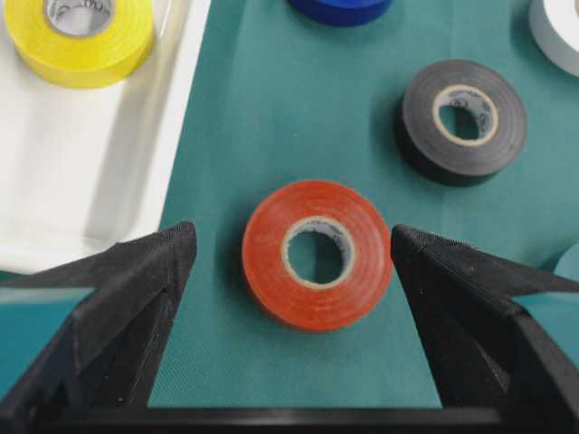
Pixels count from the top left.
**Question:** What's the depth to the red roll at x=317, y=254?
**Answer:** Maybe 294 mm.

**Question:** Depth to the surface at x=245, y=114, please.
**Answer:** I'd estimate 314 mm.

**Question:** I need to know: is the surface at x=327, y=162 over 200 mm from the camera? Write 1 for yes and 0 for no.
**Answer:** 1

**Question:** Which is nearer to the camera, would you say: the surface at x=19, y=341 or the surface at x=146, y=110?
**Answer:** Closer: the surface at x=19, y=341

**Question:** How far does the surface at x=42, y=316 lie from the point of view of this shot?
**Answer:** The surface at x=42, y=316 sits about 94 mm away.

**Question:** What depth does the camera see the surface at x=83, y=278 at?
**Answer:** 113 mm from the camera.

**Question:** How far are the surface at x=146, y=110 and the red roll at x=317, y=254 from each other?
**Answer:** Best guess: 118 mm.

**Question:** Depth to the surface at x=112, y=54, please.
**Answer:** Somewhere near 295 mm.

